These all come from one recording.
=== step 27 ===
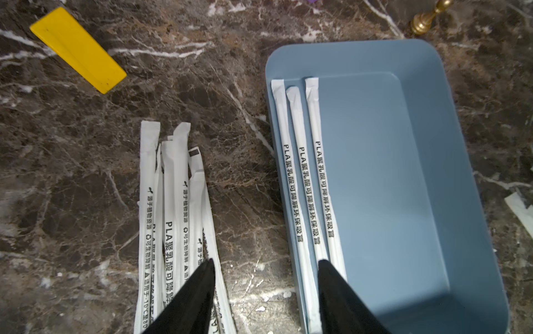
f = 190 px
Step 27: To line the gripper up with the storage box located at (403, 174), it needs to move 16.0 cm to the right.
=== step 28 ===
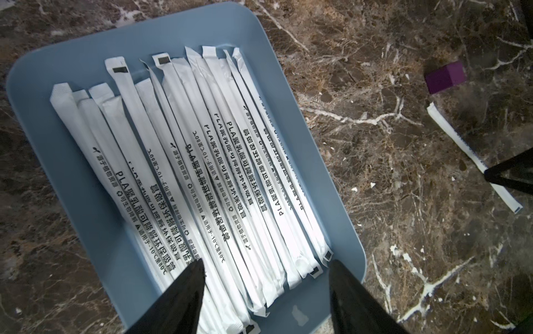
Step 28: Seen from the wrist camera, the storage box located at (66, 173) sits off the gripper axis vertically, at 2.2 cm up.
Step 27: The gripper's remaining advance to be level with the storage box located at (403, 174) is 12.0 cm.
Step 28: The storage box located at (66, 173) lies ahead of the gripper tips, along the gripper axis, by 5.3 cm.
